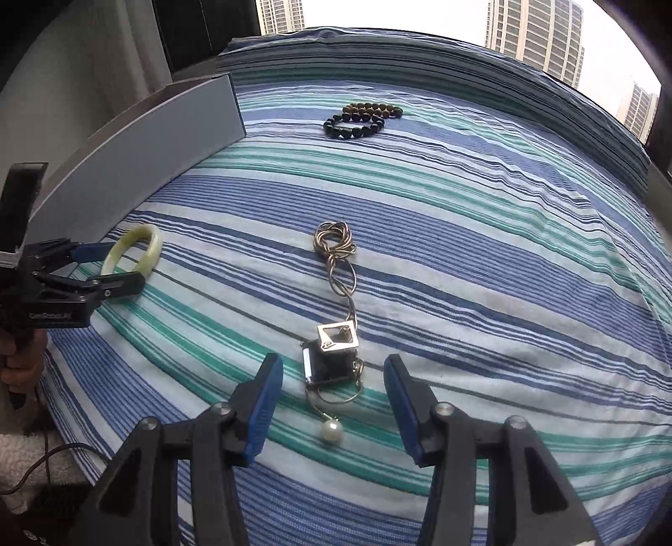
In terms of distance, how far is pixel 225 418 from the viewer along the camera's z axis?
0.072 meters

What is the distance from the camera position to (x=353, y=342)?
0.428 feet

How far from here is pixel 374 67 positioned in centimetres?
40.6

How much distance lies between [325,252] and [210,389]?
0.116m

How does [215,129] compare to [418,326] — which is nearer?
[418,326]

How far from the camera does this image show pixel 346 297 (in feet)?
0.534

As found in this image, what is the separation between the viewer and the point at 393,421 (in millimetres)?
121

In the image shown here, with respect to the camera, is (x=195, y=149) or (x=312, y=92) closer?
(x=195, y=149)

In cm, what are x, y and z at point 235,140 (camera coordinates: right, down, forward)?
(-13.1, -19.7, 28.9)

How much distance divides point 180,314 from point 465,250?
0.210 m

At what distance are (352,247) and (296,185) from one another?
97 millimetres

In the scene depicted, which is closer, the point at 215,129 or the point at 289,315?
the point at 289,315

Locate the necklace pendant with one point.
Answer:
[332,357]

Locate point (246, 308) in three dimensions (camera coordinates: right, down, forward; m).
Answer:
(-0.057, 0.013, 0.161)

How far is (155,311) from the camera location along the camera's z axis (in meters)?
0.157

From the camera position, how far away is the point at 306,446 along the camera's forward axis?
4.61 inches

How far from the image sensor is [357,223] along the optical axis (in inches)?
7.70

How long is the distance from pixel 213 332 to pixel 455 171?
0.262m
